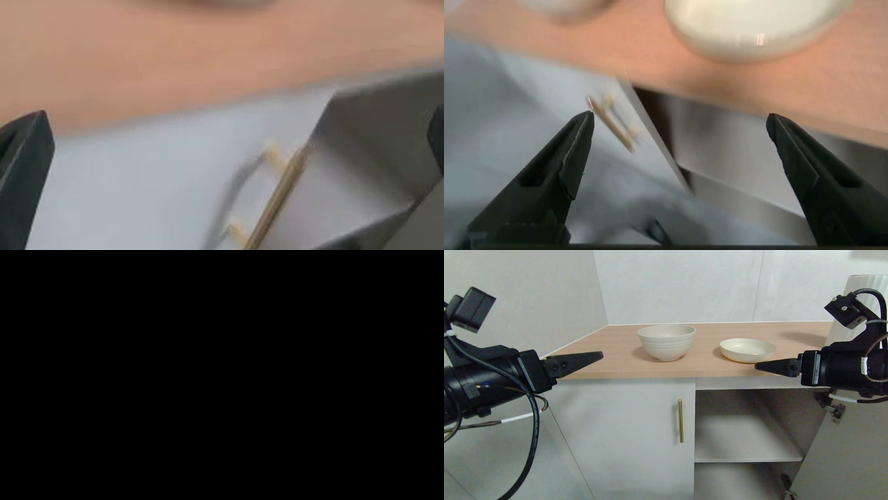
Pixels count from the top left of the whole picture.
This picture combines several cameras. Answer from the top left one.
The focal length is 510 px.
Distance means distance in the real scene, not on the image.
Operator: Estimate the distance that separates the spot at pixel (121, 49) and the spot at pixel (63, 0). Round it.
Robot: about 4 cm
Operator: What distance is the spot at pixel (77, 140) from the camera at? Round it.
Robot: about 20 cm
Operator: If you measured from the camera, would the spot at pixel (363, 11) or the spot at pixel (63, 0) be closer?
Robot: the spot at pixel (63, 0)
Operator: What's the depth of the spot at pixel (187, 62) in this frame? Round it.
Robot: about 22 cm
Operator: Looking at this photo, what's the depth of the spot at pixel (241, 202)? Round it.
Robot: about 35 cm
